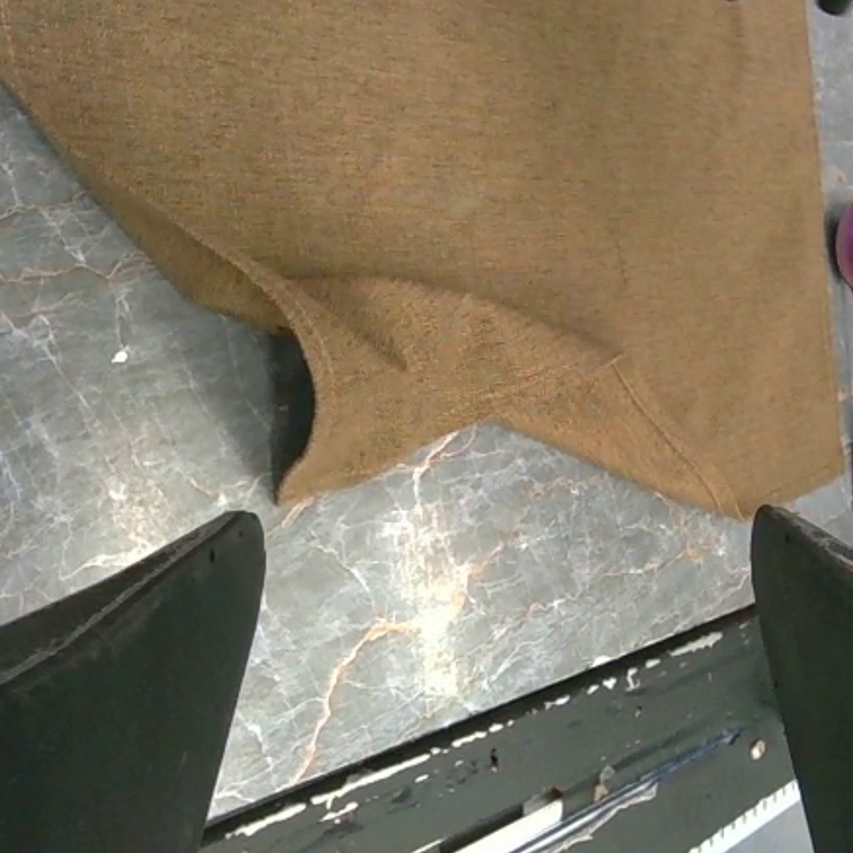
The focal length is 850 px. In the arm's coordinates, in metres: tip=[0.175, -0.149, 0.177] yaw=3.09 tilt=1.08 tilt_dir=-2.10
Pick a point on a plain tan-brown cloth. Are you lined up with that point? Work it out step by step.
Plain tan-brown cloth: pixel (450, 155)
Where the gripper would land if it went straight down: (169, 488)
Offset right in the image ≈ 0.114 m
Offset up in the image ≈ 0.135 m
Image right, in the arm's axes = (cos(yaw), sin(yaw)) = (cos(3.09), sin(3.09)) = (-0.999, 0.052)
Image up, in the arm's axes = (-sin(yaw), cos(yaw)) = (-0.052, -0.999)
Move = offset right × image right + offset up × image up = 0.114 × (-0.999, 0.052) + 0.135 × (-0.052, -0.999) = (-0.121, -0.129) m
Target = tip + move = (0.175, -0.149) + (-0.121, -0.129) = (0.054, -0.278) m
Length of the move = √((-0.121)² + (-0.129)²) = 0.177 m
Lined up (within 0.02 m)? 0.177 ≥ 0.02, so no
